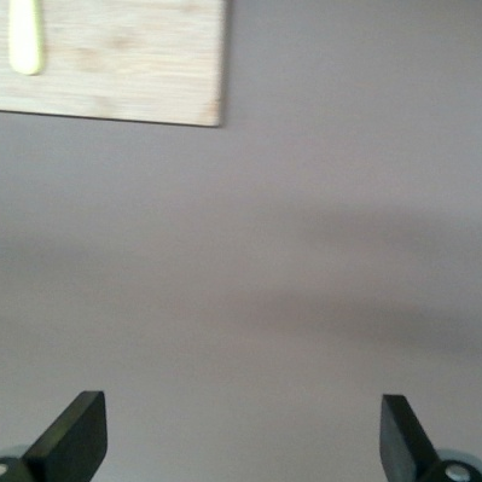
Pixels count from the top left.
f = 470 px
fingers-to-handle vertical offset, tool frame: up 20.5cm
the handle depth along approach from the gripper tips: 24.6cm
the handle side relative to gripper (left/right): left
